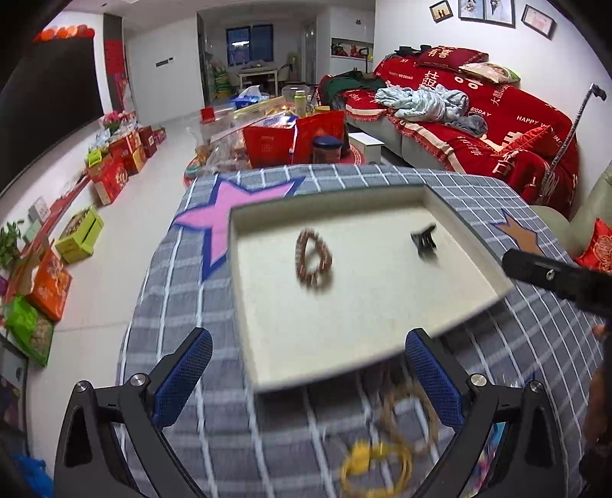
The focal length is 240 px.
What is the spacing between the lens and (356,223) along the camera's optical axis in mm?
299

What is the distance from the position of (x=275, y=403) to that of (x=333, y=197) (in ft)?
0.794

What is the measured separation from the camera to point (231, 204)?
13.11 inches

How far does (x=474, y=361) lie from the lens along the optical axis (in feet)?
0.574

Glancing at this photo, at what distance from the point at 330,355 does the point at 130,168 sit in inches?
103.98

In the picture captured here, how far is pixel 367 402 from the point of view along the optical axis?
16.0 centimetres

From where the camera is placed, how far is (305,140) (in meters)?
0.670

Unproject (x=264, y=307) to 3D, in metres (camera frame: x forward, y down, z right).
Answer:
(0.218, 0.042, -0.042)

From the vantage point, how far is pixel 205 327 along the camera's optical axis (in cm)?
20.4

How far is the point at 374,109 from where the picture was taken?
148.6 cm

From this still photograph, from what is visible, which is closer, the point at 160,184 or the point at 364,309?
the point at 364,309

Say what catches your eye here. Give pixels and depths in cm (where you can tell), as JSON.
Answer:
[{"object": "yellow corded bracelet", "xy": [376, 471]}, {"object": "cream shallow tray", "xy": [344, 336], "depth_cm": 19.7}, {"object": "brown beaded bracelet", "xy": [313, 256]}]

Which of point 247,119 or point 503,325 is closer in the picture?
point 503,325

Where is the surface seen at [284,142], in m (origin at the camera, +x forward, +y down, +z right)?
(0.627, -0.350, -0.070)

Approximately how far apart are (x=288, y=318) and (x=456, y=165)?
4.004 ft

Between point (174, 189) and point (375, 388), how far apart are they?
196.4 centimetres

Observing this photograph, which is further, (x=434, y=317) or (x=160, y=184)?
(x=160, y=184)

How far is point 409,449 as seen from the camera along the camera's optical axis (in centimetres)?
12.8
